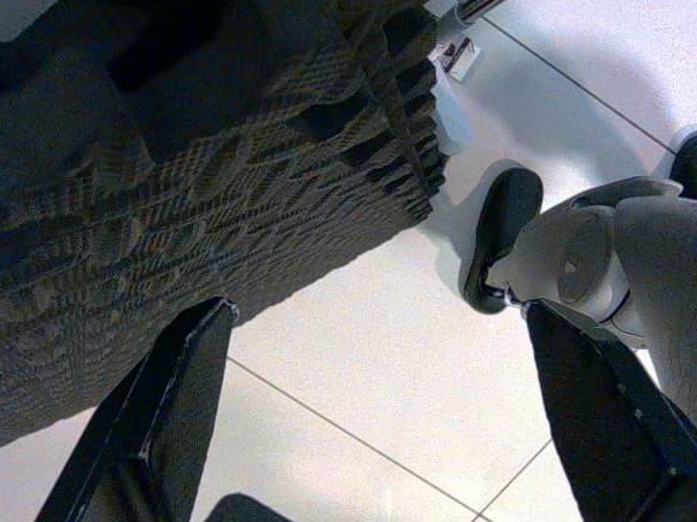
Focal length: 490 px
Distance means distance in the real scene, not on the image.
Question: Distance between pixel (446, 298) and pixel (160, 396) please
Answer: 61.3 centimetres

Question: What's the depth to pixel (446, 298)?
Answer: 66.6 centimetres

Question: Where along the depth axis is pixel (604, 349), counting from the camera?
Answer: 8.4 centimetres

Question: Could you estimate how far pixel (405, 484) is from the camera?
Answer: 74.4 centimetres

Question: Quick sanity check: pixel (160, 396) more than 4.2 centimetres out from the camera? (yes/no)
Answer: yes

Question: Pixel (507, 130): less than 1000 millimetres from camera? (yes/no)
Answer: yes

